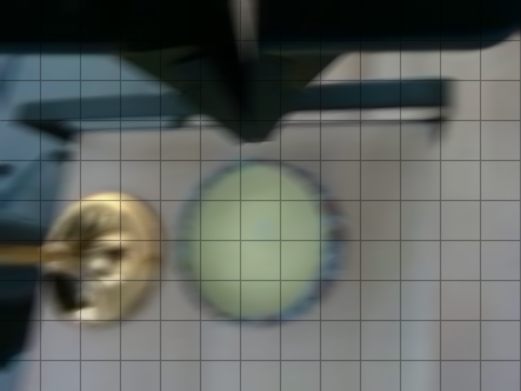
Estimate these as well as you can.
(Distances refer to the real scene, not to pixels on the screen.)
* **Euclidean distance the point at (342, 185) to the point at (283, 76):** 4 inches.
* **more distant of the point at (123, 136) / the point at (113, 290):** The point at (123, 136).
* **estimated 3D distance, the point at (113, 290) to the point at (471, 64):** 12 inches.
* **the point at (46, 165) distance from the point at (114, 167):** 62 inches.
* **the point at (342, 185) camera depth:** 6 inches.
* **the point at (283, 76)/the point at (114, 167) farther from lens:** The point at (114, 167).
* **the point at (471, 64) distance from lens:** 11 inches.
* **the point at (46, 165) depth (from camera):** 61 inches.
